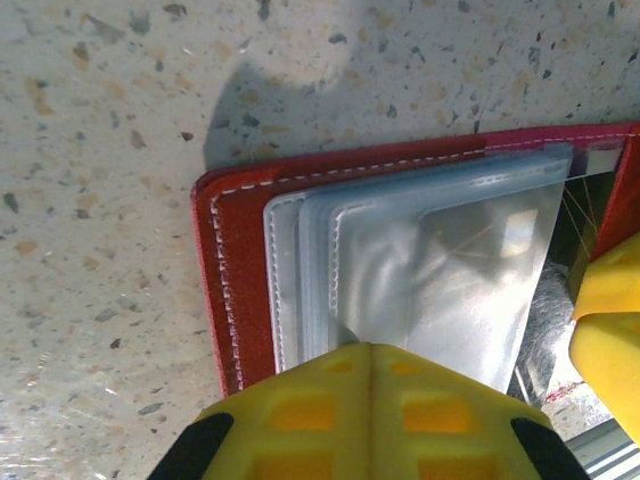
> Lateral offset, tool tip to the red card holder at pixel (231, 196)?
0.022 meters left
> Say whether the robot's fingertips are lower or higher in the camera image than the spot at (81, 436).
higher
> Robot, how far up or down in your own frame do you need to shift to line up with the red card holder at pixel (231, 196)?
0.042 meters up
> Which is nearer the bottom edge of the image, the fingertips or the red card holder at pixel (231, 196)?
the fingertips
